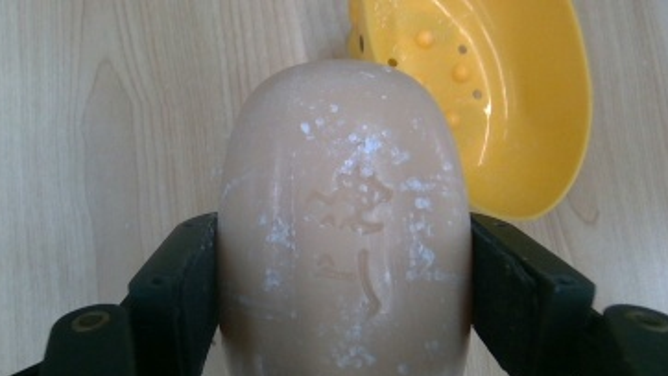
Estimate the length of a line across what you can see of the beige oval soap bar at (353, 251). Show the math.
Physical size: about 5.3 cm
Endpoints: (218, 251), (469, 251)
Apparent size = 469 - 218 = 251 px
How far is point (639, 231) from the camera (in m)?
0.20
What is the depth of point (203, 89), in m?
0.18
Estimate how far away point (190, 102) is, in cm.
18.3
